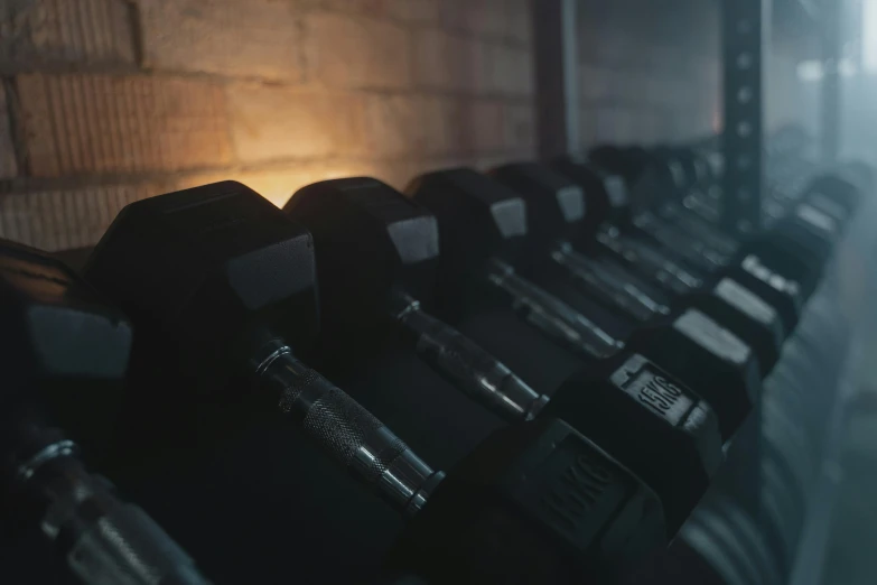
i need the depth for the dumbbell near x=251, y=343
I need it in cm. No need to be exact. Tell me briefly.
The dumbbell near x=251, y=343 lies at roughly 60cm from the camera.
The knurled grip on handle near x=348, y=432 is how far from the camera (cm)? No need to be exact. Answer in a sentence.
The estimated depth of the knurled grip on handle near x=348, y=432 from the camera is 59cm.
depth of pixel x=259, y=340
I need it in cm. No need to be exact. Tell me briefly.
The camera depth at pixel x=259, y=340 is 60cm.
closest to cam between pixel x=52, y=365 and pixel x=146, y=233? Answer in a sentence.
For pixel x=52, y=365 versus pixel x=146, y=233, closer to the camera is pixel x=52, y=365.
